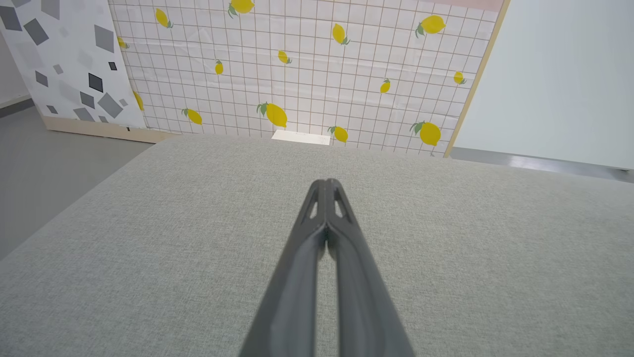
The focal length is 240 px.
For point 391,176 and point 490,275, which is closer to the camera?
point 490,275

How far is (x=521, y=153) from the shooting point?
1110 mm

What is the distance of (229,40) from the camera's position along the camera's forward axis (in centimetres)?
80.3

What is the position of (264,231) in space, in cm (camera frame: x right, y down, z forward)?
(-5.4, 6.5, 25.1)

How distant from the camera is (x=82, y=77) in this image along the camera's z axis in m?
0.93

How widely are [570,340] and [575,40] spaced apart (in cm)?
118.9

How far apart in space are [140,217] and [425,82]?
2.842 feet

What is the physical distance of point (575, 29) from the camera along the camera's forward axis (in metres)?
0.82

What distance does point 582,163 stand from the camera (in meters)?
1.10

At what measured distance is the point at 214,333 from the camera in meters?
0.17

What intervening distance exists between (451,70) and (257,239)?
843 mm

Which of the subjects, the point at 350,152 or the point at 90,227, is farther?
the point at 350,152

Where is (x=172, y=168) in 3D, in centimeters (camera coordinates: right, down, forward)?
(-20.9, -0.1, 34.8)

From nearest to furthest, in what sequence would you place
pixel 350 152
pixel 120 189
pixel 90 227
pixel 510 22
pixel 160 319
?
pixel 160 319 → pixel 90 227 → pixel 120 189 → pixel 350 152 → pixel 510 22

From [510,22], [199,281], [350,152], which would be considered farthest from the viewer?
[510,22]

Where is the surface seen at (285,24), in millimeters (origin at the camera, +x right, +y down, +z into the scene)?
(-95, -461, 761)

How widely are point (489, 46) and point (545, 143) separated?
0.67m

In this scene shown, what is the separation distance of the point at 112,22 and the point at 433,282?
1173mm

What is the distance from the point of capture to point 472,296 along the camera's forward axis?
7.97 inches

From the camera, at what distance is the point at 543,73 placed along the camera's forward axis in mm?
908

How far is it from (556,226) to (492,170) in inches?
5.57

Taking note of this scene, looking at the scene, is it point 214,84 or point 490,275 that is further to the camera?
point 214,84

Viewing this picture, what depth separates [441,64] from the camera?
78.0cm
